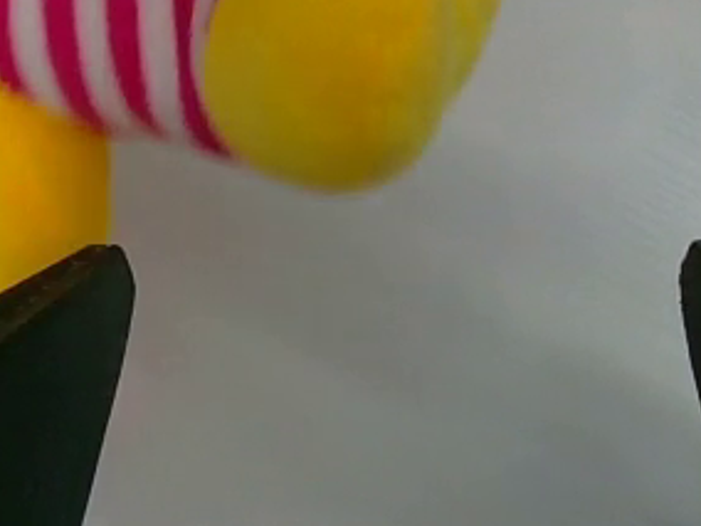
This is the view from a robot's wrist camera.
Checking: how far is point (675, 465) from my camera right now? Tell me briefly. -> The depth at point (675, 465) is 37.0 cm.
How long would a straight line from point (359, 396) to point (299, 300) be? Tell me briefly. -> Point (359, 396) and point (299, 300) sit about 4.7 cm from each other.
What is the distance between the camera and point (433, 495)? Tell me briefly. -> The distance between the lens and point (433, 495) is 40.6 cm.
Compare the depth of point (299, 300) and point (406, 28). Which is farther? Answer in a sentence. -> Ranking point (299, 300) and point (406, 28) by depth, the farther comes out as point (299, 300).
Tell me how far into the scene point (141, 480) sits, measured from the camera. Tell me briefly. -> The camera's distance to point (141, 480) comes out to 45.3 cm.
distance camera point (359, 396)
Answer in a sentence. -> In this image, the depth of point (359, 396) is roughly 41.0 cm.
